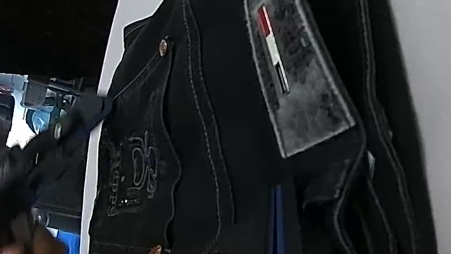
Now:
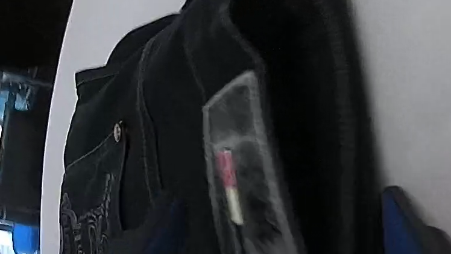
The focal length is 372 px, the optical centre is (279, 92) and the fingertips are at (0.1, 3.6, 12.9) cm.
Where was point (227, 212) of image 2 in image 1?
[267, 61]
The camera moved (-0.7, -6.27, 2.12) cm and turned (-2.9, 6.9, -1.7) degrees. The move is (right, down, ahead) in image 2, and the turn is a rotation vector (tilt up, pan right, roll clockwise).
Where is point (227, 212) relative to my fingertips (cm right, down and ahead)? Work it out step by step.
In image 1: (267, 61)
Lens distortion: small
Corrected for the turn = (267, 61) rotated by (2.9, -6.9, 1.7) degrees = (223, 40)
Disparity in y = 40 - 212 = -172 px
Pixels from centre = 40 - 92 = -52 px
Depth = (focal length · move down - pixels from centre · move ahead) / disparity = (372 · (-6.27) - (-52) · 2.12) / (-172) = (-2332.44 - (-110.24)) / (-172) = -2222.2 / (-172) = 12.9 cm
Right of the camera ≈ -1.9 cm
Down from the camera ≈ 4.3 cm
From the fingertips = (right, down, depth) - fingertips = (-1.9, 4.3, 12.9) - (0.1, 3.6, 12.9) = (-2.0, 0.7, 0.0) cm
Between the fingers? yes
